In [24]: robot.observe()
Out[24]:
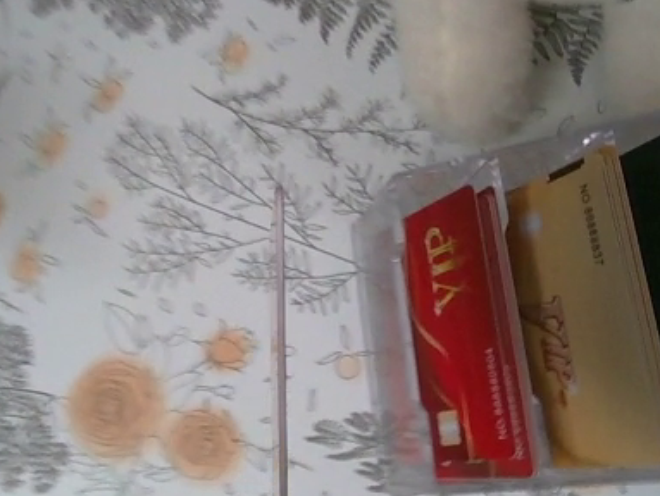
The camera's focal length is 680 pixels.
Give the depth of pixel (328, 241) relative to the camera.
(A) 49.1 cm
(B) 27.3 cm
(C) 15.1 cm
(B) 27.3 cm
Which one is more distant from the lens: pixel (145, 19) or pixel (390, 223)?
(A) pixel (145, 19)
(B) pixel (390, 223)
(A) pixel (145, 19)
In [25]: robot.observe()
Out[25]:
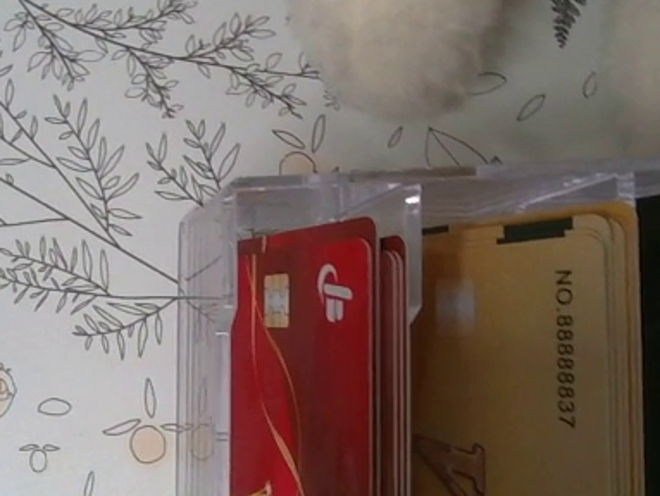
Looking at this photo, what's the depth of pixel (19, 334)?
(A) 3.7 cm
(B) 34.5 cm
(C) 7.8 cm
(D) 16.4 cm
(D) 16.4 cm
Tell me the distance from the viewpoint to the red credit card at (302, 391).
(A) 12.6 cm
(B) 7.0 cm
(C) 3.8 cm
(A) 12.6 cm
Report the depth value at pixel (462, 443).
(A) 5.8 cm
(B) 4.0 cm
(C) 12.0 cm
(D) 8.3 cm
(C) 12.0 cm
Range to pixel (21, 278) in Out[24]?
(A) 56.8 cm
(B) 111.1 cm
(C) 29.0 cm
(C) 29.0 cm
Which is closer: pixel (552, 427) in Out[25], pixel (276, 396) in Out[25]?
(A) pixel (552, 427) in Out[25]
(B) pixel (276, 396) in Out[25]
(A) pixel (552, 427) in Out[25]
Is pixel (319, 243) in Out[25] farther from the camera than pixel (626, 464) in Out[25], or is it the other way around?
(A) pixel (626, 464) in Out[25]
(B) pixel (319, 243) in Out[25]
(B) pixel (319, 243) in Out[25]
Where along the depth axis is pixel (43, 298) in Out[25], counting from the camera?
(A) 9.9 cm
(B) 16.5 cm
(B) 16.5 cm
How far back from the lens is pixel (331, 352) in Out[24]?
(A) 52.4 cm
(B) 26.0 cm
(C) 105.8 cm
(B) 26.0 cm
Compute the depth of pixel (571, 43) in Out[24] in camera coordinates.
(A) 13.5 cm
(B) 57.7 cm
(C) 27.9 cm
(C) 27.9 cm
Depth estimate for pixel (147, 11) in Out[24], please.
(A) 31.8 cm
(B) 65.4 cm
(A) 31.8 cm
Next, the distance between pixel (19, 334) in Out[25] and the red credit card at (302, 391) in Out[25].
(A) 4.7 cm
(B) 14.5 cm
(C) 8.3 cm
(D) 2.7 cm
(C) 8.3 cm
